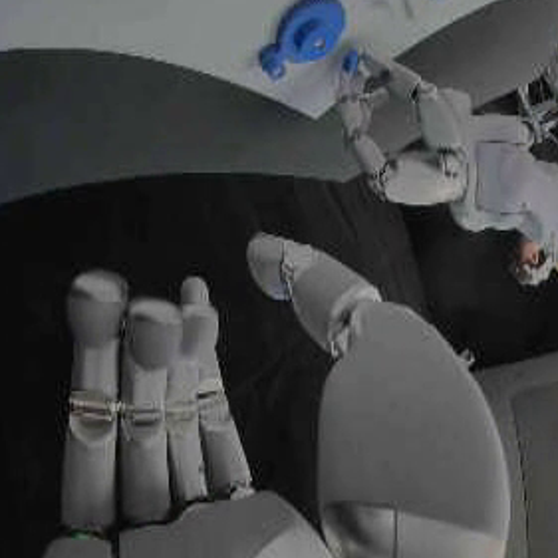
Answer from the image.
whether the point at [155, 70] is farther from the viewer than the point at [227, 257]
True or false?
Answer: False
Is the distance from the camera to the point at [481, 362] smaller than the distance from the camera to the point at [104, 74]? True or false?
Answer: False
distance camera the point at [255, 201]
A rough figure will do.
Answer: 35 inches
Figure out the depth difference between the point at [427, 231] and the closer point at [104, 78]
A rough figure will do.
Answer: 77 inches
